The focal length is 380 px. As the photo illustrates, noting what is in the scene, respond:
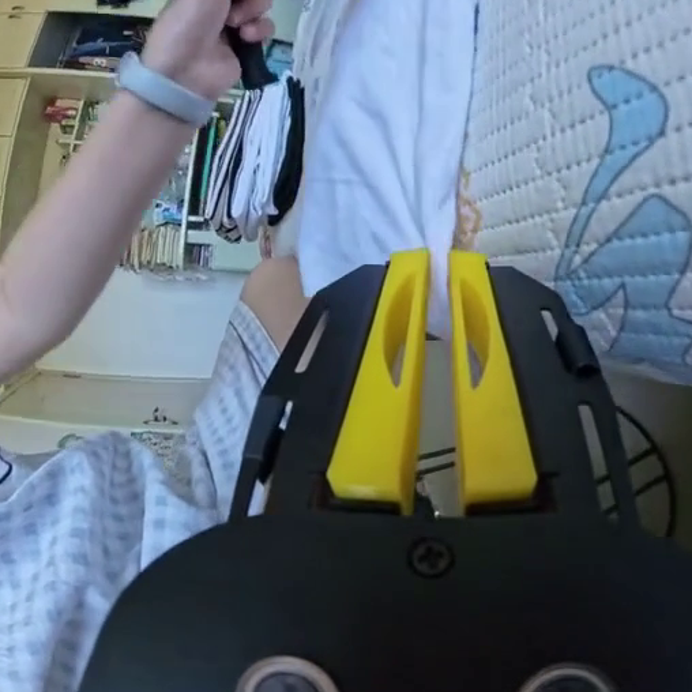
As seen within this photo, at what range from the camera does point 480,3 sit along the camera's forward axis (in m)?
0.12

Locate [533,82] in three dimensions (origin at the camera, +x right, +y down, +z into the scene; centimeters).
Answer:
(6.0, -8.6, 9.5)

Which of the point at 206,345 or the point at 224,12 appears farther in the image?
the point at 206,345

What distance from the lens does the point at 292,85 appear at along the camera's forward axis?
55.2cm

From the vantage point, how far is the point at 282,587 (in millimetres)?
51

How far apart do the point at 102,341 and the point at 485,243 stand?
2.88m

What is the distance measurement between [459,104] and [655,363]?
0.13 metres

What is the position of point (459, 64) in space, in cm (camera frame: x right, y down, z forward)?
(4.5, -12.1, 13.0)

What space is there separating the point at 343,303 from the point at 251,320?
42.8 centimetres

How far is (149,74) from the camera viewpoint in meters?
0.18

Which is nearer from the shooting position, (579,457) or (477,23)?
(579,457)

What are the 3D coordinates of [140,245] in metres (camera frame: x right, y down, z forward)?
(-1.194, -0.505, 2.025)

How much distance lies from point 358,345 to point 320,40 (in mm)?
583

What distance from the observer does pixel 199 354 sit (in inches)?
103.90

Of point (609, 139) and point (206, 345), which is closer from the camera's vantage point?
point (609, 139)

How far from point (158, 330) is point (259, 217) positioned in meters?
2.25

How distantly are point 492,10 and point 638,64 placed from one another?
92mm

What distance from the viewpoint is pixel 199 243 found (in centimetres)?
215.6

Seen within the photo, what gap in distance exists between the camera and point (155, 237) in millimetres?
2033

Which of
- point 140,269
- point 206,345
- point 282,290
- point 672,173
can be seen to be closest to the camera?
point 672,173

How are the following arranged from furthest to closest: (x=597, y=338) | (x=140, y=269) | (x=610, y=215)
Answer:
(x=140, y=269) → (x=597, y=338) → (x=610, y=215)

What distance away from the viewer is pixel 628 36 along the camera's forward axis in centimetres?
5.7

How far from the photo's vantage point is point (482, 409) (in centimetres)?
7.2
